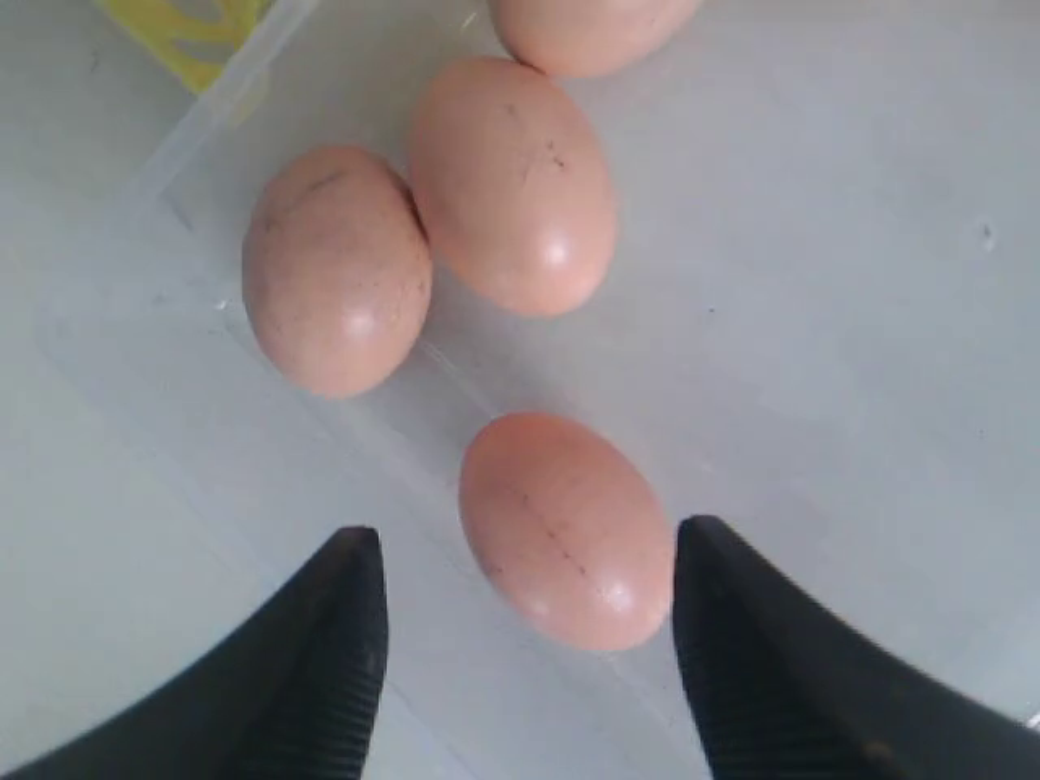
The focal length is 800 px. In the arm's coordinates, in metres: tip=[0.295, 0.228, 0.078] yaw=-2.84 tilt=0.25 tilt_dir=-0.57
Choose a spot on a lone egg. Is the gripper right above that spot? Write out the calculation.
Lone egg: at (566, 528)
Where the gripper would land: (560, 478)
Error right in the image ≈ 0.002 m
Error up in the image ≈ -0.009 m
Image right, in the arm's axes = (cos(yaw), sin(yaw)) = (cos(-2.84), sin(-2.84)) = (-0.955, -0.297)
Image up, in the arm's axes = (-sin(yaw), cos(yaw)) = (0.297, -0.955)
Move = error right × image right + error up × image up = 0.002 × (-0.955, -0.297) + (-0.009) × (0.297, -0.955) = (-0.005, 0.008) m
New position = tip + move = (0.295, 0.228) + (-0.005, 0.008) = (0.290, 0.236) m
Length of the move = √((-0.005)² + 0.008²) = 0.009 m
Lined up (within 0.02 m)? 0.009 < 0.02, so yes
